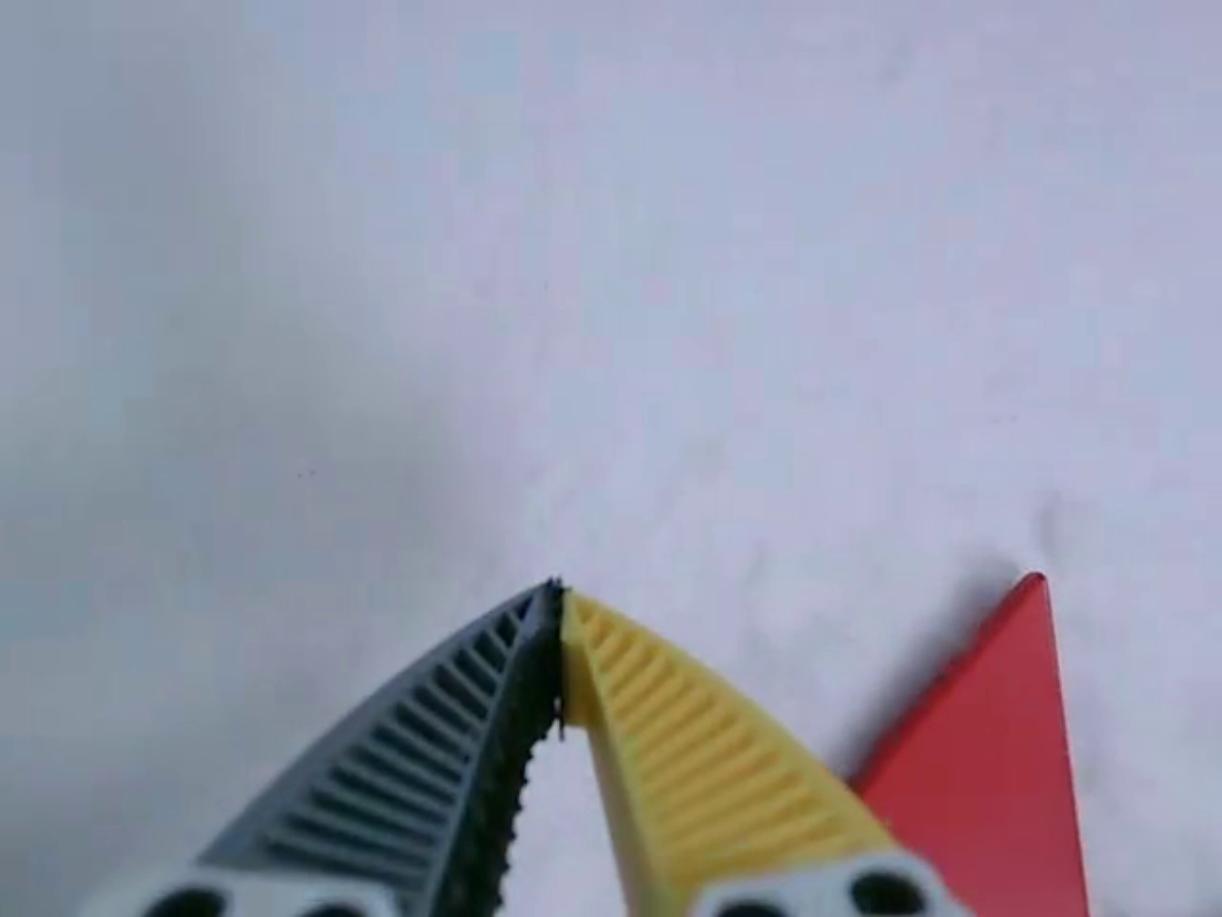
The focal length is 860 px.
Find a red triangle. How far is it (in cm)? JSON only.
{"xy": [984, 767], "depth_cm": 16.1}
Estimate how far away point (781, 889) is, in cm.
7.4
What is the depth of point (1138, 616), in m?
0.174
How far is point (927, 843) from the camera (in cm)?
15.9
